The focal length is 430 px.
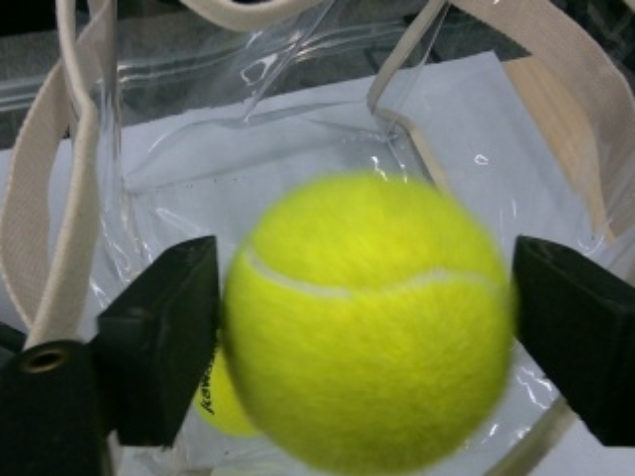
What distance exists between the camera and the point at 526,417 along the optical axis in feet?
0.937

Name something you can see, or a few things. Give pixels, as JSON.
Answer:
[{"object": "blurred tennis ball", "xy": [366, 322]}]

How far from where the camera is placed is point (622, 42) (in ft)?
4.237

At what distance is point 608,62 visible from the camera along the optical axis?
0.696 feet

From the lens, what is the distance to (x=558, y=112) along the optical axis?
1.336 ft

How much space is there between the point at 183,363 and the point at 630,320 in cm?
7.3

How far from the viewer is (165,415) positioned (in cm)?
7.0

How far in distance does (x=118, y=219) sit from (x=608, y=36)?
1.550m

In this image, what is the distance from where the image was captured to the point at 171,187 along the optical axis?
0.339m

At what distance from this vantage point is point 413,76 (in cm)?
39.1

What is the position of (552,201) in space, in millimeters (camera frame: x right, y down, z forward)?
(195, -30, 351)

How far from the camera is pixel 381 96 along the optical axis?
32.2cm

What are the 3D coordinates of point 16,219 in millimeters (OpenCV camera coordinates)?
(-96, -6, 140)

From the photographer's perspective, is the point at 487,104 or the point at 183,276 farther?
the point at 487,104

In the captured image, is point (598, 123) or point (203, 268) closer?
point (203, 268)

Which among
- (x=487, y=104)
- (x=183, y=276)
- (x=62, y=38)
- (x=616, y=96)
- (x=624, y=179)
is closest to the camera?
(x=183, y=276)

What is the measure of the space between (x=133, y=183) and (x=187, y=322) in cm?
29.0

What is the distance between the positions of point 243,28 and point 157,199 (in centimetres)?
20.4
